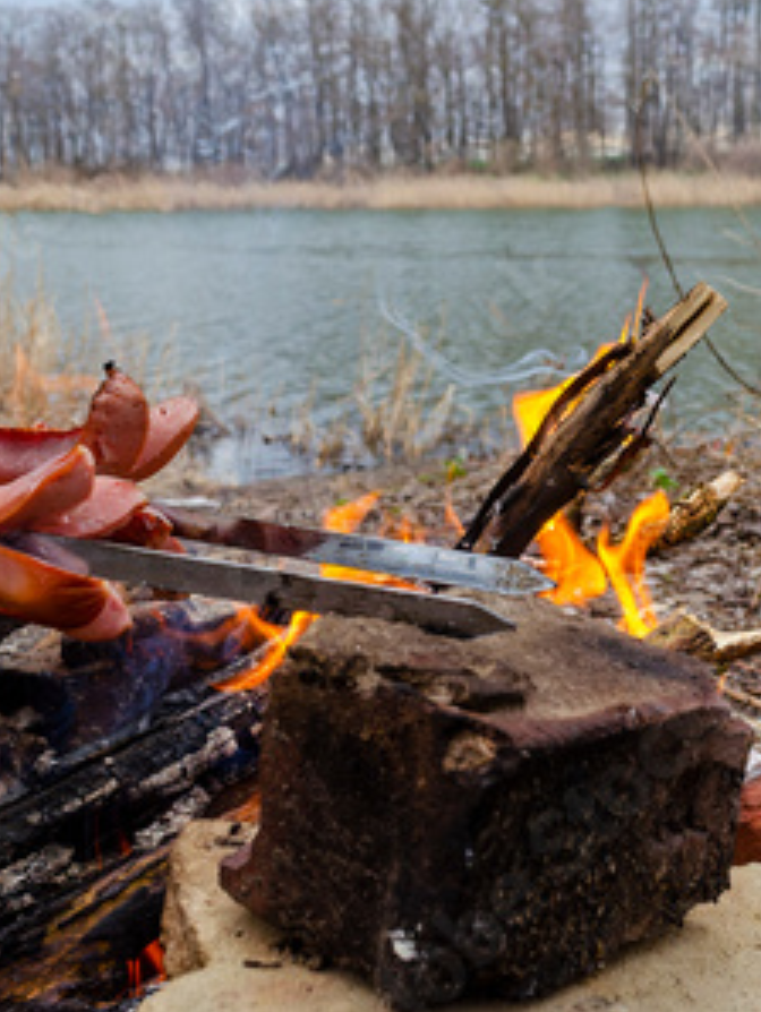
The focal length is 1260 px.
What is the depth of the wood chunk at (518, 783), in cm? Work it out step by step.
Edges: (223, 862), (733, 858)
Actual size ≈ 14.6 cm
Apparent size = √((733 - 223)² + (862 - 858)²) = 510 px
Depth = focal length · actual size / apparent size = 1260 · 14.6 / 510 = 36.1 cm
